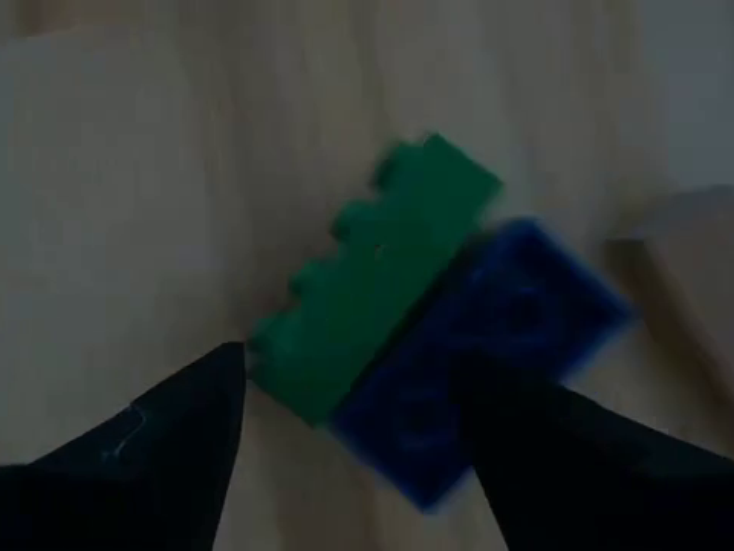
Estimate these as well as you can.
[request] To slide the blue block seen at (520, 306) toward the green block seen at (401, 234), which way do I push it, left or right, from the camera's view? Format: JSON
[reply] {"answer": "left"}
[request] In image coordinates where x increases rightward, what sign, positive or negative, does the horizontal displacement from the blue block seen at (520, 306) to the green block seen at (401, 234) have? Format: JSON
[reply] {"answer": "negative"}
